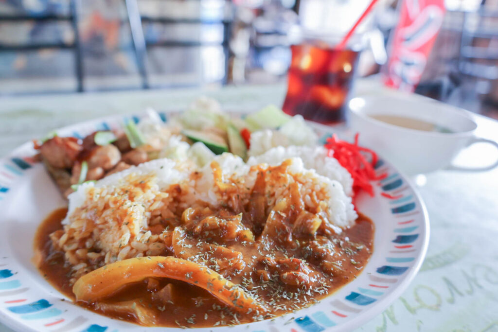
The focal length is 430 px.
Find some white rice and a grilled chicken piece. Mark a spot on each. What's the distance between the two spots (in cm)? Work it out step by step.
White rice: at (180, 189), depth ≈ 27.0 cm
Grilled chicken piece: at (61, 151), depth ≈ 28.8 cm
Difference in the image plane ≈ 8.5 cm
Depth difference = 28.8 − 27.0 = 1.8 cm
Straight-line distance = √(difference in the image plane² + depth difference²) = √(8.5² + 1.8²) = 8.7 cm
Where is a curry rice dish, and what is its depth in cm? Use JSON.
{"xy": [209, 237], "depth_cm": 23.4}
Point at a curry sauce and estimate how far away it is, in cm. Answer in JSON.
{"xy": [254, 275], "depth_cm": 21.8}
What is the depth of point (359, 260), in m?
0.229
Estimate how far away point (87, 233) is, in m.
0.241
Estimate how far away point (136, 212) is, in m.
0.243
